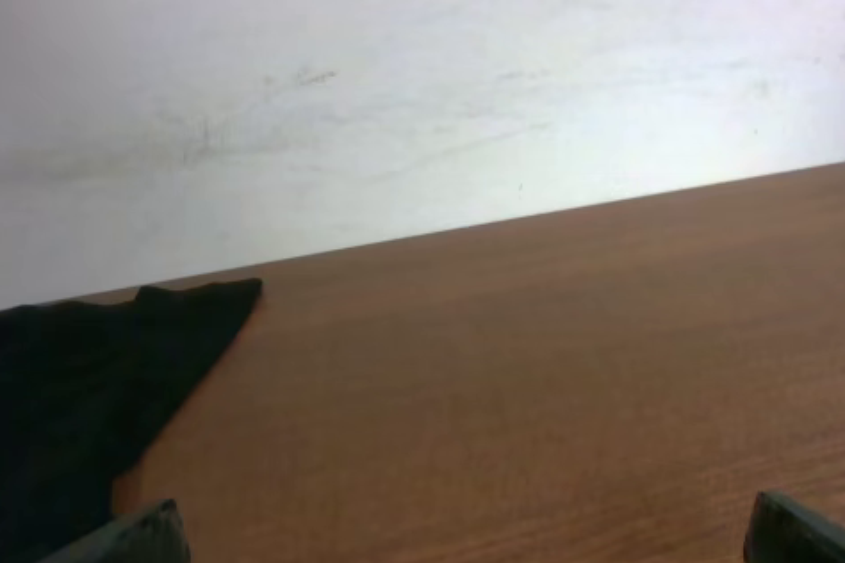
In the gripper's forward direction, the gap from the tips to the black garment at (x=43, y=403) measures 27 centimetres.
Relative to the end effector, the black garment at (x=43, y=403) falls on the left.
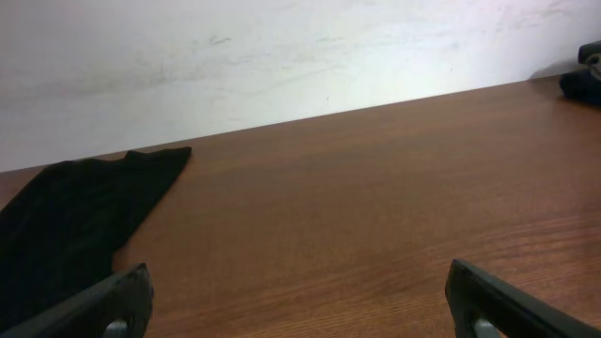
In the gripper's forward direction, the gap from the tips to the black fabric at (x=76, y=212) measures 27 centimetres.
Relative to the end effector, the black fabric at (x=76, y=212) falls on the left.
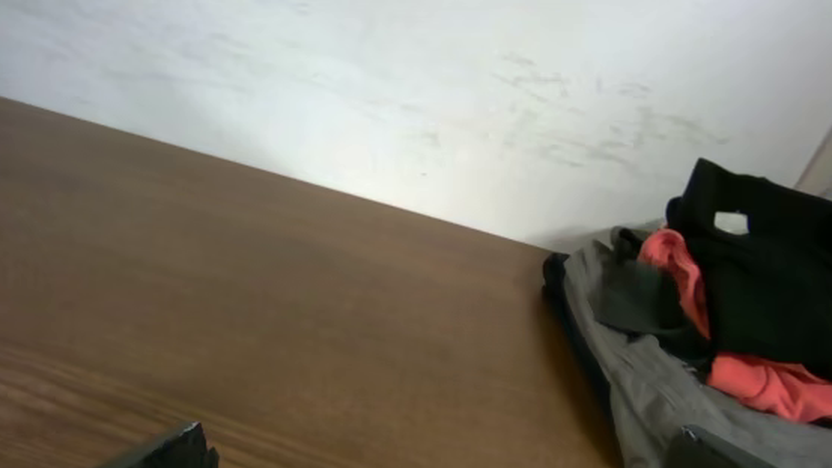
In the gripper's forward direction, the gap from the tips to the black garment at (x=813, y=279) measures 23 centimetres.
Relative to the end effector, the black garment at (x=813, y=279) falls on the right.
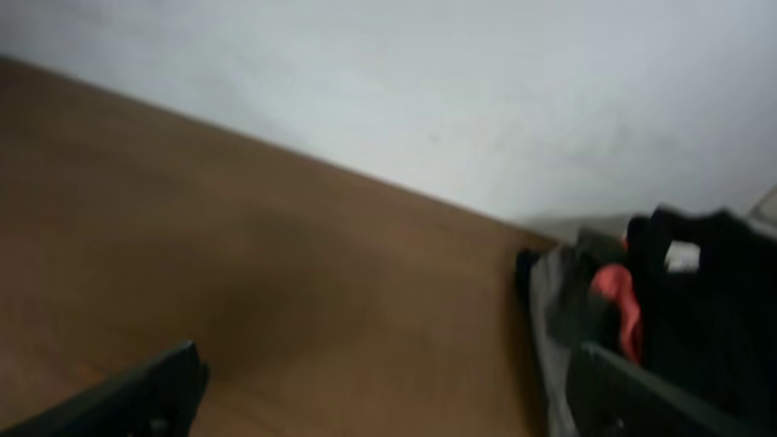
In the gripper's forward direction, the gap from the tips to the black garment at (x=708, y=305) measures 19 centimetres.
Relative to the end effector, the black garment at (x=708, y=305) falls on the right.
